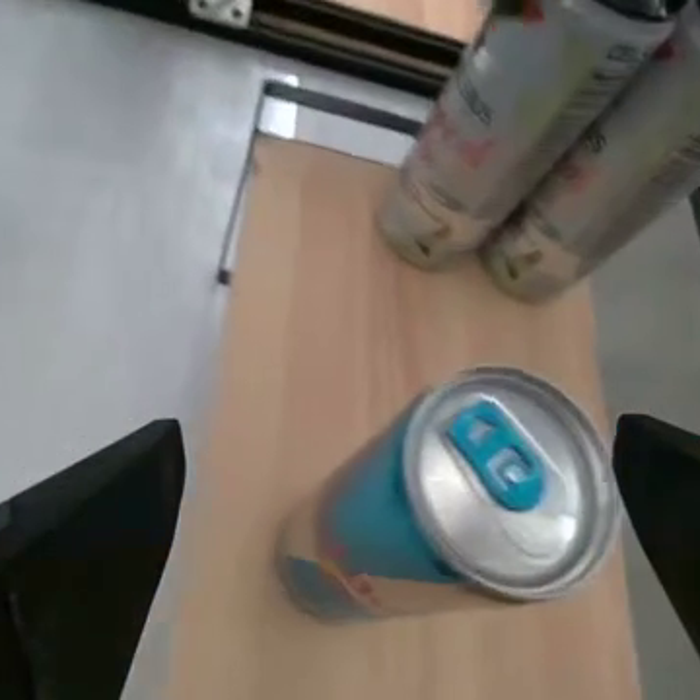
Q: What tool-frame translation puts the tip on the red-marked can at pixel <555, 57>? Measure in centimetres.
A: 6.2 cm right, 7.3 cm up, 13.4 cm forward
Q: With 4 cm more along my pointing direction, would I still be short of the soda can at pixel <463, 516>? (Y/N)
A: N
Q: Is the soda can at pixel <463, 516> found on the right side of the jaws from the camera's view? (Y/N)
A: Y
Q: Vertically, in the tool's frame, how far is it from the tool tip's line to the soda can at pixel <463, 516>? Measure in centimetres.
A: 2.6 cm down
